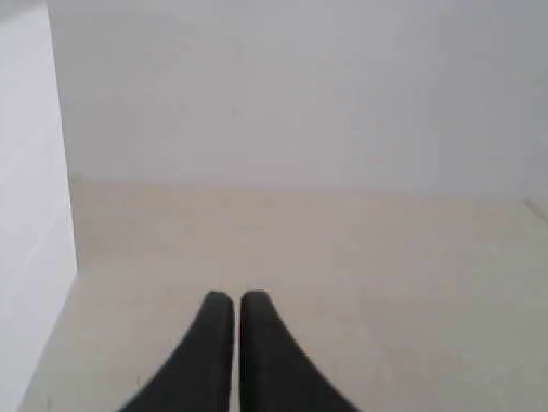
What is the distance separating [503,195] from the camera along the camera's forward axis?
2.157 ft

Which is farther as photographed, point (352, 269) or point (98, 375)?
point (352, 269)

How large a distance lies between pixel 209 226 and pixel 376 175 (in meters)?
0.210

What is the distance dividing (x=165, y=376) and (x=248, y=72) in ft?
1.703

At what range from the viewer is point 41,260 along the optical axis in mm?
369

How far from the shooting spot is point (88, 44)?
1.799 ft

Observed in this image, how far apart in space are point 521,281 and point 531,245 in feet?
0.269

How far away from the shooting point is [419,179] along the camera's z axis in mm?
644

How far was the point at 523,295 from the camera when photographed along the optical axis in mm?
502

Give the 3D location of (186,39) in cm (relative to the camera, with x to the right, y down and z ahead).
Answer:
(-9.1, -17.4, 55.0)

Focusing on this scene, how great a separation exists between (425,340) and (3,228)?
31.8 cm

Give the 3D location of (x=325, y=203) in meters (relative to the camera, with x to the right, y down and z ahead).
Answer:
(0.061, -0.003, 0.644)

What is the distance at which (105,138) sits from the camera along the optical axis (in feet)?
1.965

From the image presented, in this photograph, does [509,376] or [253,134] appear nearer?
[509,376]

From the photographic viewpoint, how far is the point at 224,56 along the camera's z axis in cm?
56.2

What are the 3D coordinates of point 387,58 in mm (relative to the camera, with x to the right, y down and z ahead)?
(120, -158, 572)

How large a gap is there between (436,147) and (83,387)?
0.453 m

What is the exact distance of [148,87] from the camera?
0.575 metres

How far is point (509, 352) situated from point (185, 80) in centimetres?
39.9

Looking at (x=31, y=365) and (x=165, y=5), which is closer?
(x=31, y=365)

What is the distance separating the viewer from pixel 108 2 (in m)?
0.528
